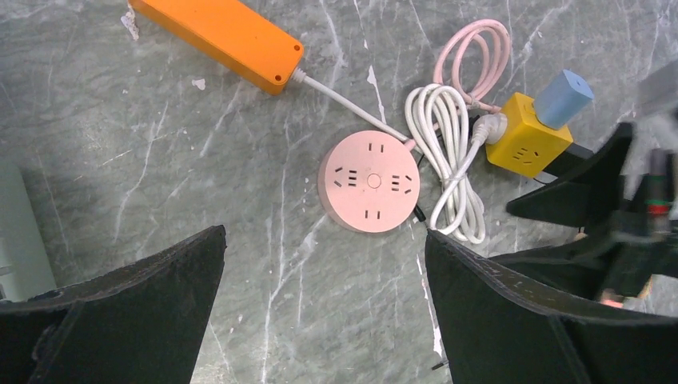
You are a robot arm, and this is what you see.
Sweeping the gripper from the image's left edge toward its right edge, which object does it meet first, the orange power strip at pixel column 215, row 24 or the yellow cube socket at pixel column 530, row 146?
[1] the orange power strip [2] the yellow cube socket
1

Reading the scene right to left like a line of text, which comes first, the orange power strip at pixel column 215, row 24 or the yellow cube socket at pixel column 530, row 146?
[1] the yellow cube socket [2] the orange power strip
1

